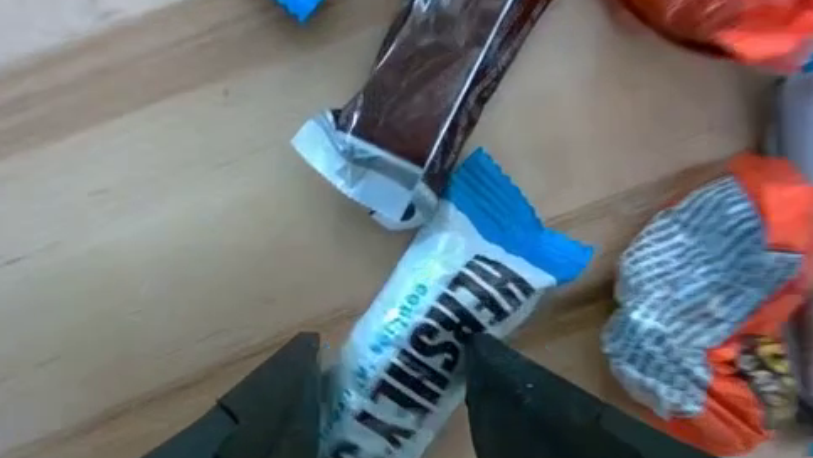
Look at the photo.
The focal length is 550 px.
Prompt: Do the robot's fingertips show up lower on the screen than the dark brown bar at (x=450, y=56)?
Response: Yes

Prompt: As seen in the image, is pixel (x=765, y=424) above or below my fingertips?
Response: Below

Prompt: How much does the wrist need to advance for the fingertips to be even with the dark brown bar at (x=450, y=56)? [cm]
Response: About 1.6 cm

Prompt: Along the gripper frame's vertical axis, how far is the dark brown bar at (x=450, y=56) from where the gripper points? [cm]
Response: Up by 5.7 cm

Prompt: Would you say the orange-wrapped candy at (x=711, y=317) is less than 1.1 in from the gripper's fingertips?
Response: No

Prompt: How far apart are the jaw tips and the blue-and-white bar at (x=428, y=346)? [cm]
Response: About 0.8 cm

